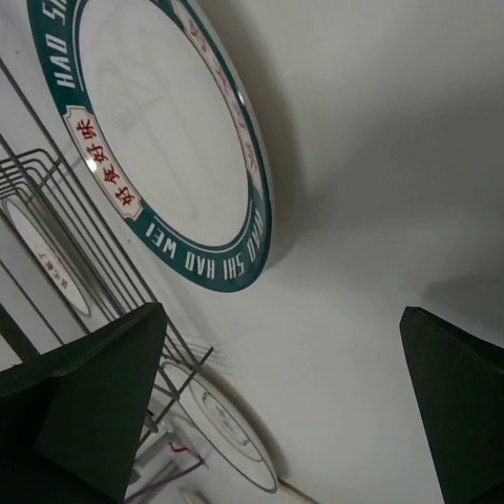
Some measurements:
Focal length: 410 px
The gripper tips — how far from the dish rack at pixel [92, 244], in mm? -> about 339 mm
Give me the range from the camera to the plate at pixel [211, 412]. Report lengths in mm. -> about 471 mm
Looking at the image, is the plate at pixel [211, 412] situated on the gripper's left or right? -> left
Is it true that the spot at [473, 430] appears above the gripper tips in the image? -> no
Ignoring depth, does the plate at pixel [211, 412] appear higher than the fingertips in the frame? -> no
